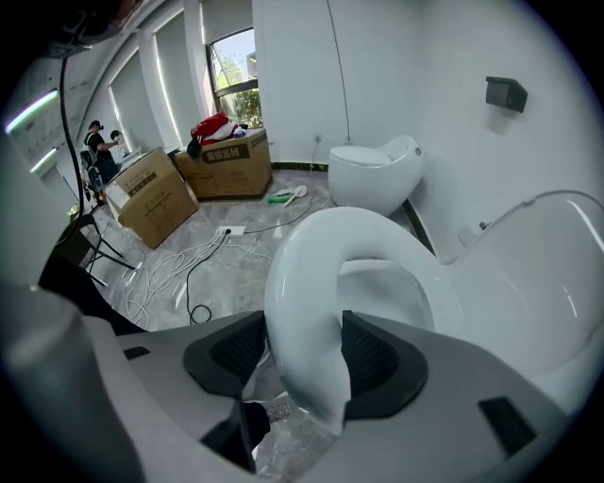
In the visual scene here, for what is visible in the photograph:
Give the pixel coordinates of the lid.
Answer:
(552, 274)

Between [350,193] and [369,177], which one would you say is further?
[350,193]

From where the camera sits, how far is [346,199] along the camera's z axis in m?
1.05

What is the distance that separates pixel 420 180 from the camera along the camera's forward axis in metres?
0.93

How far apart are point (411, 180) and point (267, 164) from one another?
1.27m

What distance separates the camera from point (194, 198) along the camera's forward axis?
1.28 m

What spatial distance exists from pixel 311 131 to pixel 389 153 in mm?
910

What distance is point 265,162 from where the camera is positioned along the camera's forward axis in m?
1.25

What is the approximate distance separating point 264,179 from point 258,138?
1.280ft

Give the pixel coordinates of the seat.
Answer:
[310,274]

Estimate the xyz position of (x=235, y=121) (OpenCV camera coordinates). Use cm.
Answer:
(-59.6, -108.3, 96.1)

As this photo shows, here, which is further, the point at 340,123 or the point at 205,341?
the point at 340,123

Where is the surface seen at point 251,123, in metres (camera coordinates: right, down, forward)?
(-0.733, -1.722, 1.616)

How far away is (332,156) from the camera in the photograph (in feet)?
2.93

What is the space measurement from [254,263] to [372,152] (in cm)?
113.5

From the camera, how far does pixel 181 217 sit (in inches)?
42.58

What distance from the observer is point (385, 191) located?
2.765 ft

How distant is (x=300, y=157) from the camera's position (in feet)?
5.19

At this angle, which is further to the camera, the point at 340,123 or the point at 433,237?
the point at 340,123
